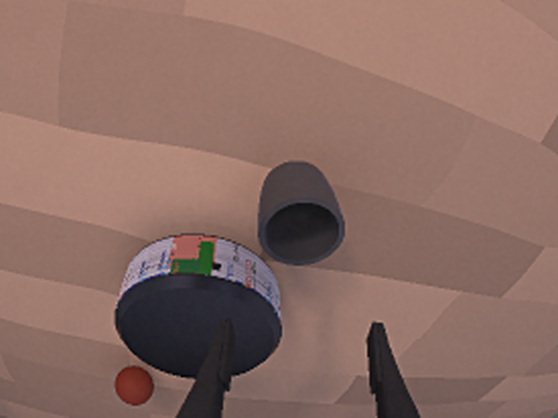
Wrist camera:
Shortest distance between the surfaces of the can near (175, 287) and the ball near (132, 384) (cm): 4.8 centimetres
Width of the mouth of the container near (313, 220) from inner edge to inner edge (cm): 2.9 centimetres
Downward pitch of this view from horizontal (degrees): 54°
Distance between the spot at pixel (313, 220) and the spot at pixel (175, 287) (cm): 6.7 centimetres
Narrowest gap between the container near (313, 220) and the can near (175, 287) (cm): 2.1 centimetres
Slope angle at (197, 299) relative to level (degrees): 1°
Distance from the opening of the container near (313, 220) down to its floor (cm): 2.5 centimetres
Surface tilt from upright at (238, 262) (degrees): 0°
